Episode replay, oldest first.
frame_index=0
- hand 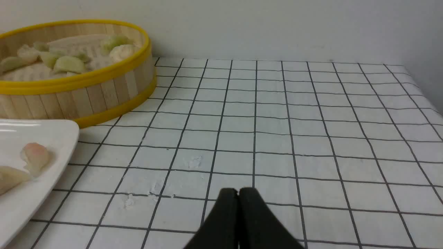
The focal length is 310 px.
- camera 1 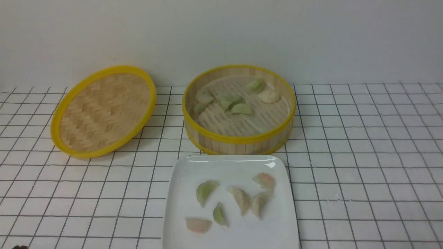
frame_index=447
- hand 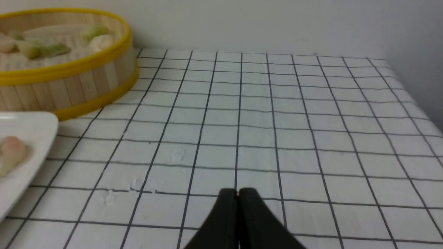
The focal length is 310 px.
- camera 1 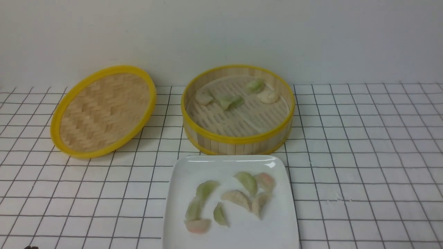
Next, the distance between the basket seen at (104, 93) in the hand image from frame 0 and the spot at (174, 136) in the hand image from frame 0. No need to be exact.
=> approx. 0.11 metres
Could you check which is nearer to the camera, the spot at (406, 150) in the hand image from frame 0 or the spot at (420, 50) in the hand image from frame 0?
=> the spot at (406, 150) in the hand image from frame 0
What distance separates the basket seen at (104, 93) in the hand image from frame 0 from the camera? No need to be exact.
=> approx. 0.41 metres
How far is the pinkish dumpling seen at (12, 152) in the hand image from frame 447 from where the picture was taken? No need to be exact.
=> approx. 0.34 metres
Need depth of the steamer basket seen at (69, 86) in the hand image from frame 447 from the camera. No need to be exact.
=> approx. 0.39 metres
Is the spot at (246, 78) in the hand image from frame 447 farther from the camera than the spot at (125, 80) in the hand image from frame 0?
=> yep
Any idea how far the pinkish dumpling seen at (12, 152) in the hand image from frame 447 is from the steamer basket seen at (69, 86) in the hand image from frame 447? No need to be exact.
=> approx. 0.10 metres
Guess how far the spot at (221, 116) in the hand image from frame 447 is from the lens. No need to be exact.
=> approx. 0.43 metres
